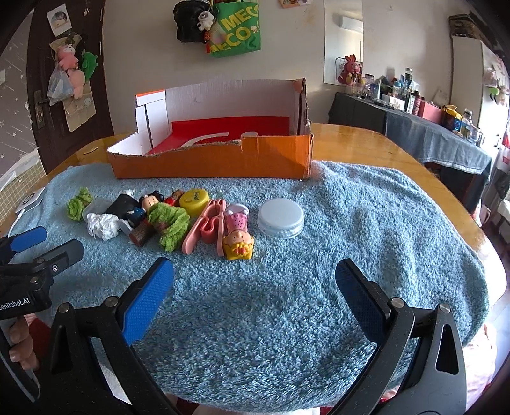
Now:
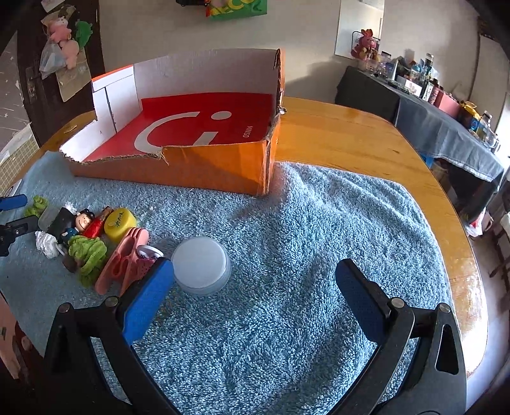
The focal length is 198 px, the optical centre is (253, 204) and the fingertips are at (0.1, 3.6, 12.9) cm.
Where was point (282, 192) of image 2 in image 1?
[320, 174]
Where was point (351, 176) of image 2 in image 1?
[361, 166]
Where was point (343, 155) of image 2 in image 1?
[348, 157]
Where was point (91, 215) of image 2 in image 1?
[160, 196]
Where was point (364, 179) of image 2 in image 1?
[371, 168]
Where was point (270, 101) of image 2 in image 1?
[288, 122]
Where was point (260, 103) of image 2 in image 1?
[280, 124]
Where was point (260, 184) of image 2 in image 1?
[306, 169]
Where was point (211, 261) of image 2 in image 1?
[292, 210]
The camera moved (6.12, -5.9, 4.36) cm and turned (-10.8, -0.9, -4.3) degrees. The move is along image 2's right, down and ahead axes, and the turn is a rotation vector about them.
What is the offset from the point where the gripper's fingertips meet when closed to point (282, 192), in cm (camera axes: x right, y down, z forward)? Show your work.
In image 1: (320, 174)
Lens distortion: small
Without the rotation = (320, 174) rotated by (10.8, 0.9, 4.3) degrees = (330, 140)
Shift in y = 140 - 192 = -52 px
Pixels from centre = 140 - 204 = -64 px
Depth = (focal length × move down - pixels from centre × move ahead) / shift = (198 × (-5.9) - (-64) × 4.36) / (-52) = (-1168.2 - (-279.04)) / (-52) = -889.16 / (-52) = 17.1 cm
Right of the camera = (x - centre x) × depth / focal length = (282 - 253) × 17.1 / 198 = 2.5 cm
Down from the camera = (y - centre y) × depth / focal length = (192 - 204) × 17.1 / 198 = -1.0 cm
From the fingertips = (right, down, depth) - fingertips = (2.5, -1.0, 17.1) - (0.1, 3.6, 12.9) = (2.4, -4.6, 4.2) cm
Is that point where the fingertips would close? no
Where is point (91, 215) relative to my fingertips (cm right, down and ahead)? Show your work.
In image 1: (160, 196)
Lens distortion: too large to triangulate
Estimated depth ≈ 13.5 cm
Right of the camera ≈ -14.9 cm
Down from the camera ≈ 0.9 cm
From the fingertips = (right, down, depth) - fingertips = (-14.9, 0.9, 13.5) - (0.1, 3.6, 12.9) = (-15.0, -2.7, 0.6) cm
Is that point where the fingertips would close? no
